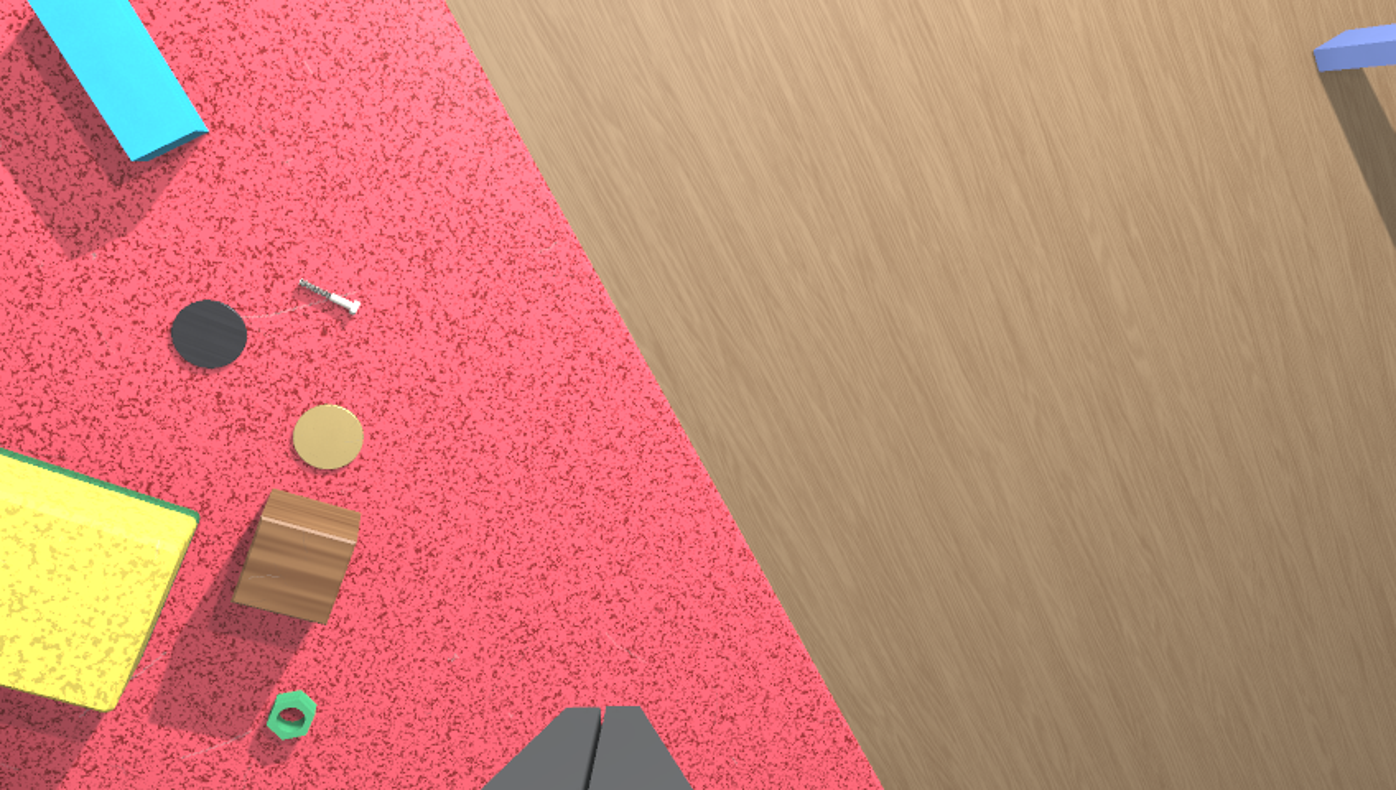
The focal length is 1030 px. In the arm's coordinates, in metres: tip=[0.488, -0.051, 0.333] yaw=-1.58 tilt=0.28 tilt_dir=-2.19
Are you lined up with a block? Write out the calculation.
Block: at (298, 557)
Going straight down, the gripper lands at: (478, 349)
Error right in the image: about -0.069 m
Error up in the image: about -0.066 m
Image right, in the arm's axes = (cos(yaw), sin(yaw)) = (cos(-1.58), sin(-1.58)) = (-0.009, -1.000)
Image up, in the arm's axes = (-sin(yaw), cos(yaw)) = (1.000, -0.009)
Move = error right * image right + error up * image up = -0.069 * (-0.009, -1.000) + (-0.066) * (1.000, -0.009) = (-0.065, 0.070) m
Target = tip + move = (0.488, -0.051) + (-0.065, 0.070) = (0.423, 0.019) m
Length of the move = sqrt((-0.065)^2 + 0.070^2) = 0.096 m
Lined up (within 0.02 m)? 0.096 >= 0.02, so no
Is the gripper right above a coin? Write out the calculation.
Coin: at (328, 436)
Going straight down, the gripper lands at: (478, 349)
Error right in the image: about -0.059 m
Error up in the image: about -0.031 m
Image right, in the arm's axes = (cos(yaw), sin(yaw)) = (cos(-1.58), sin(-1.58)) = (-0.009, -1.000)
Image up, in the arm's axes = (-sin(yaw), cos(yaw)) = (1.000, -0.009)
Move = error right * image right + error up * image up = -0.059 * (-0.009, -1.000) + (-0.031) * (1.000, -0.009) = (-0.030, 0.059) m
Target = tip + move = (0.488, -0.051) + (-0.030, 0.059) = (0.458, 0.008) m
Length of the move = sqrt((-0.030)^2 + 0.059^2) = 0.066 m
Lined up (within 0.02 m)? 0.066 >= 0.02, so no
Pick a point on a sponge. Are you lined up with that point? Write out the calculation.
Sponge: at (81, 580)
Going straight down, the gripper lands at: (478, 349)
Error right in the image: about -0.139 m
Error up in the image: about -0.064 m
Image right, in the arm's axes = (cos(yaw), sin(yaw)) = (cos(-1.58), sin(-1.58)) = (-0.009, -1.000)
Image up, in the arm's axes = (-sin(yaw), cos(yaw)) = (1.000, -0.009)
Move = error right * image right + error up * image up = -0.139 * (-0.009, -1.000) + (-0.064) * (1.000, -0.009) = (-0.063, 0.140) m
Target = tip + move = (0.488, -0.051) + (-0.063, 0.140) = (0.425, 0.089) m
Length of the move = sqrt((-0.063)^2 + 0.140^2) = 0.154 m
Lined up (within 0.02 m)? 0.154 >= 0.02, so no
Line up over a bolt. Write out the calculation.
Bolt: at (331, 297)
Going straight down, the gripper lands at: (478, 349)
Error right in the image: about -0.052 m
Error up in the image: about 0.025 m
Image right, in the arm's axes = (cos(yaw), sin(yaw)) = (cos(-1.58), sin(-1.58)) = (-0.009, -1.000)
Image up, in the arm's axes = (-sin(yaw), cos(yaw)) = (1.000, -0.009)
Move = error right * image right + error up * image up = -0.052 * (-0.009, -1.000) + 0.025 * (1.000, -0.009) = (0.025, 0.052) m
Target = tip + move = (0.488, -0.051) + (0.025, 0.052) = (0.513, 0.001) m
Length of the move = sqrt(0.025^2 + 0.052^2) = 0.058 m
Lined up to begin with (within 0.02 m)? 0.058 >= 0.02, so no
